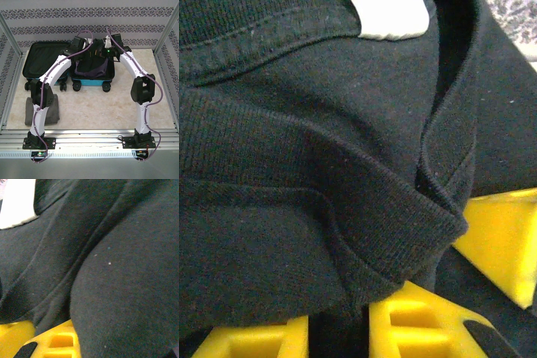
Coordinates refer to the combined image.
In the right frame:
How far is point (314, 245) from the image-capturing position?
0.212 feet

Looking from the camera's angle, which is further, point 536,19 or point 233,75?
point 536,19

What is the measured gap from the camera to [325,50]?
0.07m

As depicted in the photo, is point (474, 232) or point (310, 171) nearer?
point (310, 171)

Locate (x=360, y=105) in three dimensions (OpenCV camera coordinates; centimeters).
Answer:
(0.1, -1.8, 7.2)

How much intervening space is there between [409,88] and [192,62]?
0.06 meters

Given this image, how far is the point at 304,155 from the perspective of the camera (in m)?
0.07

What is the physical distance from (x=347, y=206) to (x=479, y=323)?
3.7cm

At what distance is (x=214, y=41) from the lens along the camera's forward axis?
0.201ft

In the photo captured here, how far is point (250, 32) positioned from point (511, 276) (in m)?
0.10

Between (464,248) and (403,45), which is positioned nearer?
(403,45)

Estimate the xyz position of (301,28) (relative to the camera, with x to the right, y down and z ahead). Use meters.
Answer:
(-0.013, -0.036, 0.069)

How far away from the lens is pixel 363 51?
0.256 ft

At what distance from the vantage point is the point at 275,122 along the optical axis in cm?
6.2

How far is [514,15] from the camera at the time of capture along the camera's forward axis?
0.42m

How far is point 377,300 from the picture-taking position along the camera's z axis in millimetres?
65

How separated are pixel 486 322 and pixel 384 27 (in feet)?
0.25

